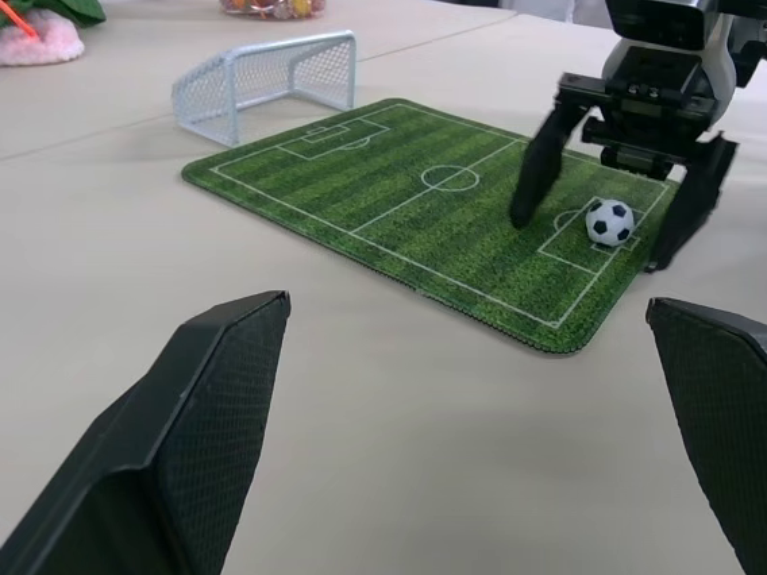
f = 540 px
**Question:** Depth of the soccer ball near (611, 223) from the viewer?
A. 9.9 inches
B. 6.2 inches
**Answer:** A

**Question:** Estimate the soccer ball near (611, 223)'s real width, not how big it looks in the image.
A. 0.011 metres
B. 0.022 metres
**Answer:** B

